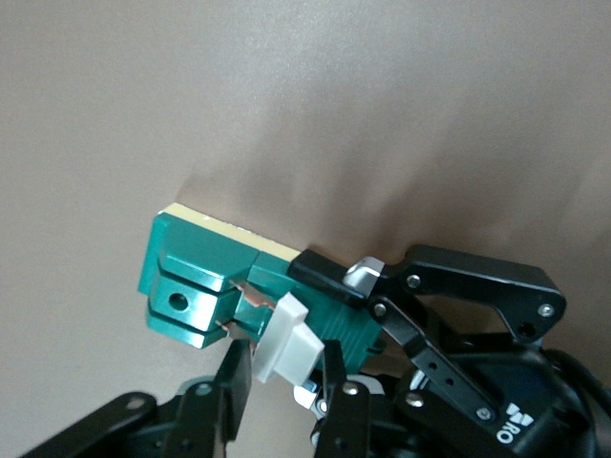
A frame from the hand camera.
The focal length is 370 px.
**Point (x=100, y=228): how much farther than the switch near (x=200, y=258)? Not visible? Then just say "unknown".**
1.8in.

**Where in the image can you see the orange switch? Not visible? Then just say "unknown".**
unknown

